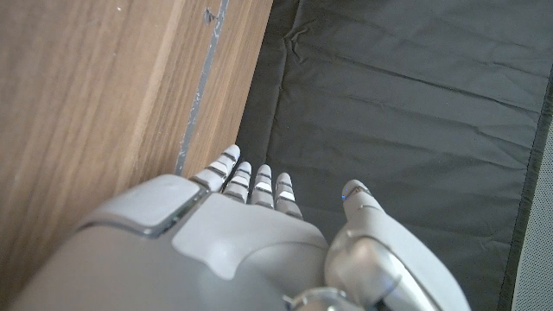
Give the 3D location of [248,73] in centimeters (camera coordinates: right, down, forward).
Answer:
(-7.4, -19.2, 45.1)

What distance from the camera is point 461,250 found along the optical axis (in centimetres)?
54.5

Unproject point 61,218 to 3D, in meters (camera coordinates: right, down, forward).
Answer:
(-0.124, 0.029, 0.109)

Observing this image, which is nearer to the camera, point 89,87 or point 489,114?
point 89,87

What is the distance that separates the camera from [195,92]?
0.738ft

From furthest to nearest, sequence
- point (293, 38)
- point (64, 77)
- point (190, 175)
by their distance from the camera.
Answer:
point (293, 38) > point (190, 175) > point (64, 77)

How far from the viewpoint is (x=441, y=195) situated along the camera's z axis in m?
0.54

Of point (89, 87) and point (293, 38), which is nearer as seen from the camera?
point (89, 87)

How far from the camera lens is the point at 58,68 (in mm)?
90

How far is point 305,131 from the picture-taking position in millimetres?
519

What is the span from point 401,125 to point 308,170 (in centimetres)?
28.5

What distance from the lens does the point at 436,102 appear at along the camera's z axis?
0.54 meters

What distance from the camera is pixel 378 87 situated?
0.53 m

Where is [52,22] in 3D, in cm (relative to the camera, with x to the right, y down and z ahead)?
(-9.9, -5.6, 8.3)

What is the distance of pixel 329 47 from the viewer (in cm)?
52.5

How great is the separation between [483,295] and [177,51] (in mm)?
890

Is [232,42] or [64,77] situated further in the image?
[232,42]

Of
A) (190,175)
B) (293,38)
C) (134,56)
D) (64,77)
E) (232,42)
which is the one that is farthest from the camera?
(293,38)

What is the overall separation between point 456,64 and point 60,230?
819 mm

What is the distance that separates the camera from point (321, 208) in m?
0.52

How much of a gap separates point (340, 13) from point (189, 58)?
0.51 meters

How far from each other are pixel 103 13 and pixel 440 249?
762mm

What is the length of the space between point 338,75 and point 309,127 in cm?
15.4
